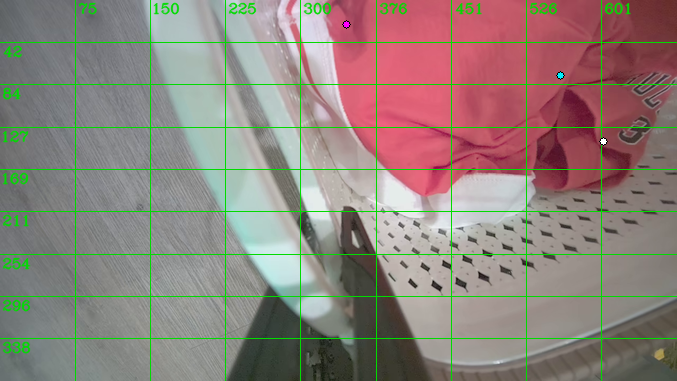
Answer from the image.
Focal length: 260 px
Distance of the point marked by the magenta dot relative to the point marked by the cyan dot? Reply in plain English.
A string stretched from the point marked by the cyan dot to the point marked by the magenta dot would measure 10.8 cm.
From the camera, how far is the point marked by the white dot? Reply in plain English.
The distance between the camera and the point marked by the white dot comes out to 14.0 cm.
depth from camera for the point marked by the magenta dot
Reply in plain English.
The z-distance from the camera to the point marked by the magenta dot is 12.1 cm.
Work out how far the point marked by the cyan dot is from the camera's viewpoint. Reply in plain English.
From the viewpoint of this photo, the point marked by the cyan dot is 12.3 cm away.
